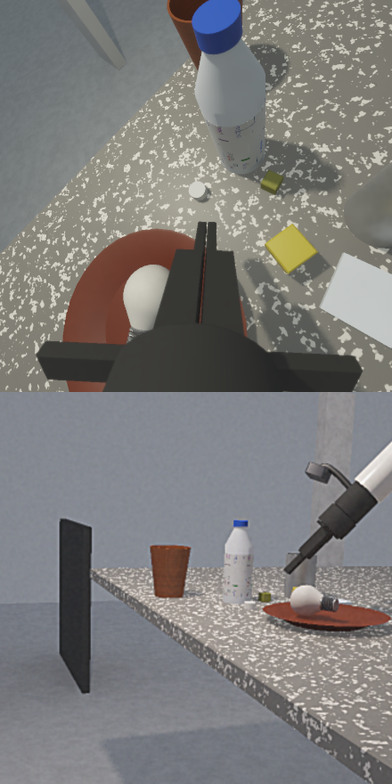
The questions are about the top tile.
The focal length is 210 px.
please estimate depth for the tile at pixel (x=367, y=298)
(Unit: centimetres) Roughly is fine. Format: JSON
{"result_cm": 19}
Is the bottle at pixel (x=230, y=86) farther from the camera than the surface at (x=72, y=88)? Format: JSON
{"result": false}
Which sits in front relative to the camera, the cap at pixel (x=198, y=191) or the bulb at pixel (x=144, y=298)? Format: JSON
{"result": "bulb"}
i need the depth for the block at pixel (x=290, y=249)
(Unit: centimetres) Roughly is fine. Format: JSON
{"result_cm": 19}
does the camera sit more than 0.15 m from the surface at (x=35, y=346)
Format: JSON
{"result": true}
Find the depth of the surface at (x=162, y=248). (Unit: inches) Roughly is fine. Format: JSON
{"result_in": 10}
